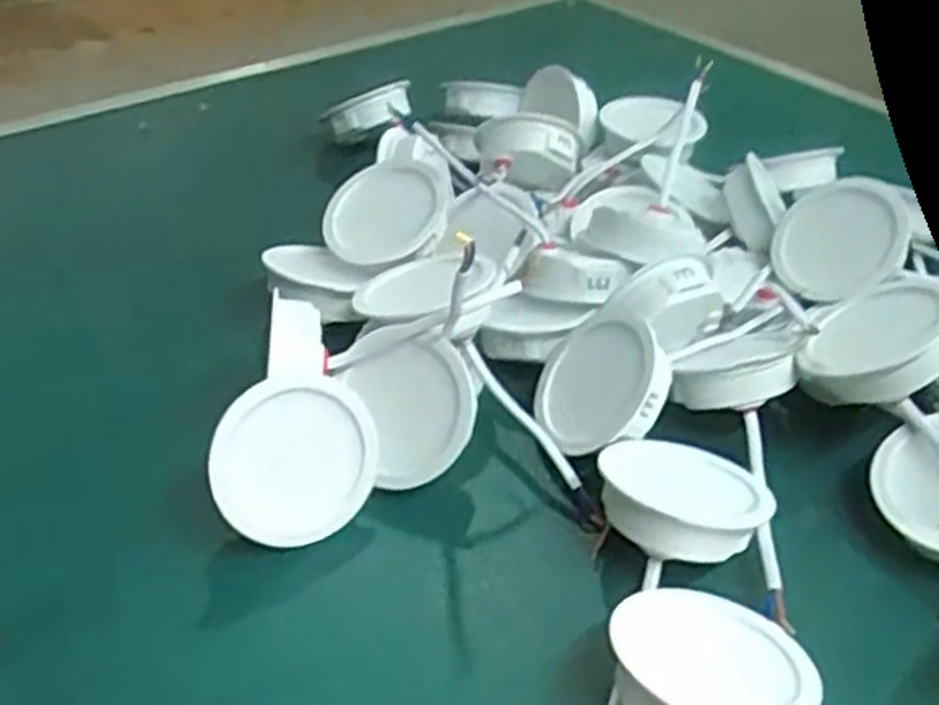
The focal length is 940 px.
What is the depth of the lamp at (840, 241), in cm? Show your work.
Endpoints: (771, 241), (910, 240)
Actual span ≈ 7.5 cm
Apparent span = √((910 - 771)² + (241 - 240)²) = 139 px
Depth = focal length × actual span / apparent span = 940 × 7.5 / 139 = 50.7 cm
